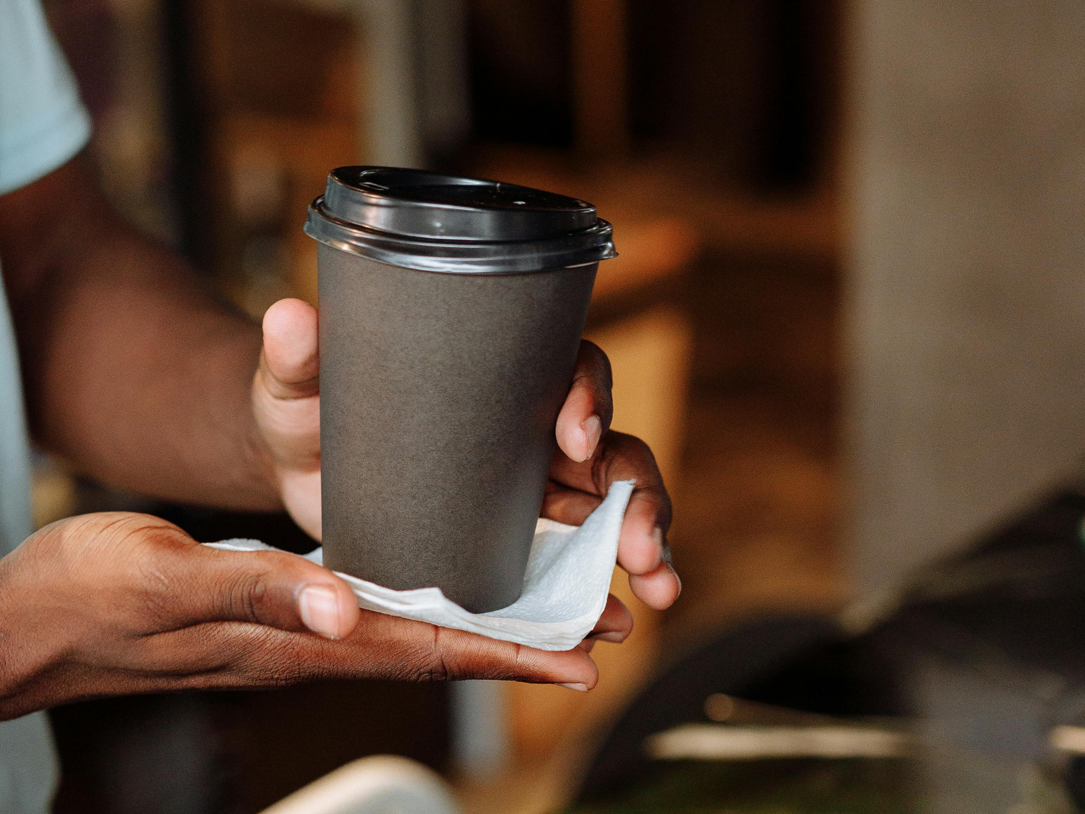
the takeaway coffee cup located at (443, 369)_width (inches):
3
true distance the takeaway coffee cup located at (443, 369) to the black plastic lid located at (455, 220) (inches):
2
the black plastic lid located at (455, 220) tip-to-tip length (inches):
3
